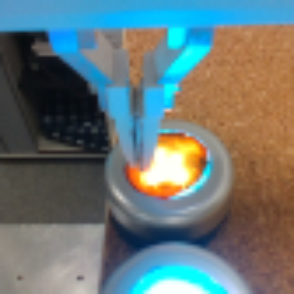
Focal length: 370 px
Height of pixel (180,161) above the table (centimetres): 4.4
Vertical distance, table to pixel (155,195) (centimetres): 3.9
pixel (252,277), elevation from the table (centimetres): 0.0
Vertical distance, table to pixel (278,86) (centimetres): 0.0
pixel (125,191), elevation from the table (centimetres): 3.7
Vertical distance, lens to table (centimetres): 19.2
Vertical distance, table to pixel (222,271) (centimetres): 3.9
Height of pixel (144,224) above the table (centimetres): 3.0
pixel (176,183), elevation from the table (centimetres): 4.1
